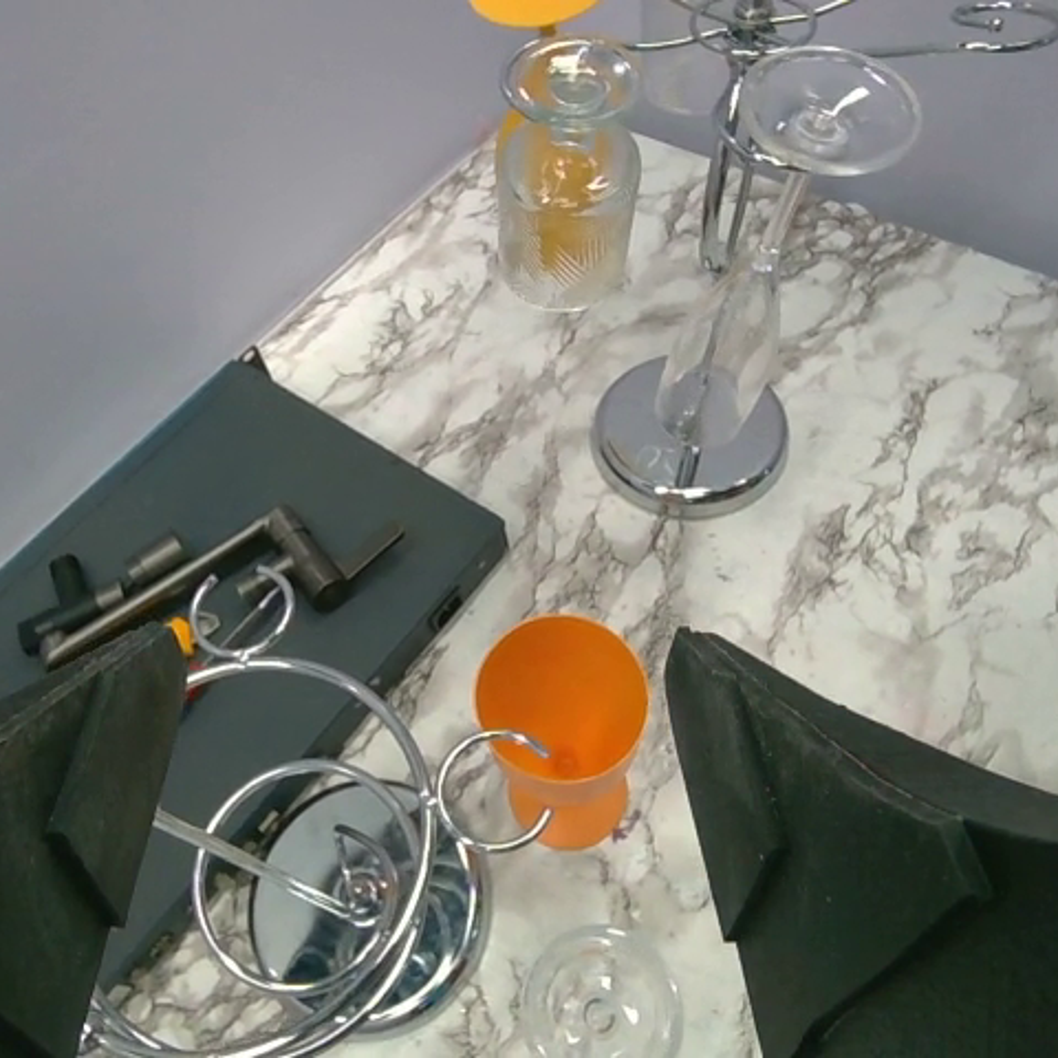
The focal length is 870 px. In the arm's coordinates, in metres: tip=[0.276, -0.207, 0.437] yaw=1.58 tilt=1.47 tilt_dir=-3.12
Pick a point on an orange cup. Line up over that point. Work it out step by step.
Orange cup: pixel (558, 682)
Where the gripper would land: (546, 973)
Offset right in the image ≈ 0.018 m
Offset up in the image ≈ 0.130 m
Image right, in the arm's axes = (cos(yaw), sin(yaw)) = (cos(1.58), sin(1.58)) = (-0.009, 1.000)
Image up, in the arm's axes = (-sin(yaw), cos(yaw)) = (-1.000, -0.009)
Move = offset right · image right + offset up · image up = 0.018 · (-0.009, 1.000) + 0.130 · (-1.000, -0.009) = (-0.130, 0.017) m
Target = tip + move = (0.276, -0.207) + (-0.130, 0.017) = (0.146, -0.190) m
Distance to move = √((-0.130)² + 0.017²) = 0.131 m
Already lined up (within 0.02 m)? 0.131 ≥ 0.02, so no
